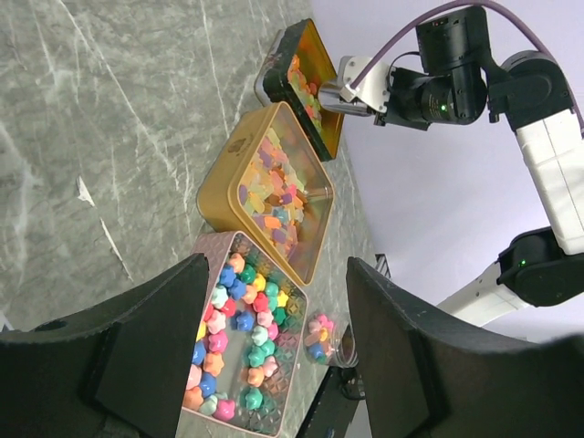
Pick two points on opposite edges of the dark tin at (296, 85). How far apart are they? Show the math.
Actual size ≈ 21.1 cm
Edge pixels: (275, 37), (329, 160)
Size in the image = √((329 - 275)² + (160 - 37)²) = 134 px
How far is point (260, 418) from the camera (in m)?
0.41
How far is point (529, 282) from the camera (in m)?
0.46
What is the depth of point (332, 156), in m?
0.60
